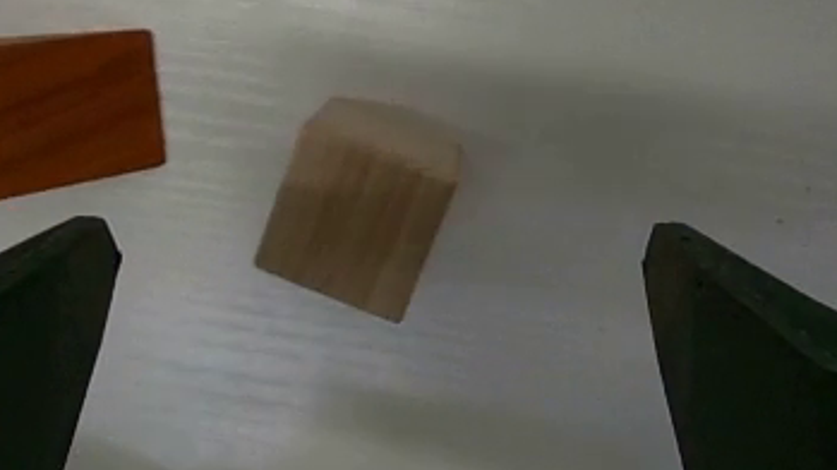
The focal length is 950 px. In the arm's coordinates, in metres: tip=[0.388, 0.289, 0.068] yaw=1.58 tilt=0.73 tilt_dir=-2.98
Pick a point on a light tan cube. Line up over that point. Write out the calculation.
Light tan cube: at (372, 178)
Where the gripper would land: (395, 212)
Offset right in the image ~ -0.004 m
Offset up in the image ~ 0.006 m
Image right, in the arm's axes = (cos(yaw), sin(yaw)) = (cos(1.58), sin(1.58)) = (-0.009, 1.000)
Image up, in the arm's axes = (-sin(yaw), cos(yaw)) = (-1.000, -0.009)
Move = offset right * image right + offset up * image up = -0.004 * (-0.009, 1.000) + 0.006 * (-1.000, -0.009) = (-0.006, -0.004) m
Goal = tip + move = (0.388, 0.289) + (-0.006, -0.004) = (0.382, 0.285) m
Distance to move = sqrt((-0.006)**2 + (-0.004)**2) = 0.007 m
Lined up already (within 0.02 m)? 0.007 < 0.02, so yes
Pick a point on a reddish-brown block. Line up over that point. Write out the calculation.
Reddish-brown block: at (10, 116)
Where the gripper would land: (395, 212)
Offset right in the image ~ -0.076 m
Offset up in the image ~ 0.016 m
Image right, in the arm's axes = (cos(yaw), sin(yaw)) = (cos(1.58), sin(1.58)) = (-0.009, 1.000)
Image up, in the arm's axes = (-sin(yaw), cos(yaw)) = (-1.000, -0.009)
Move = offset right * image right + offset up * image up = -0.076 * (-0.009, 1.000) + 0.016 * (-1.000, -0.009) = (-0.015, -0.076) m
Goal = tip + move = (0.388, 0.289) + (-0.015, -0.076) = (0.373, 0.213) m
Distance to move = sqrt((-0.015)**2 + (-0.076)**2) = 0.077 m
Lined up already (within 0.02 m)? 0.077 >= 0.02, so no
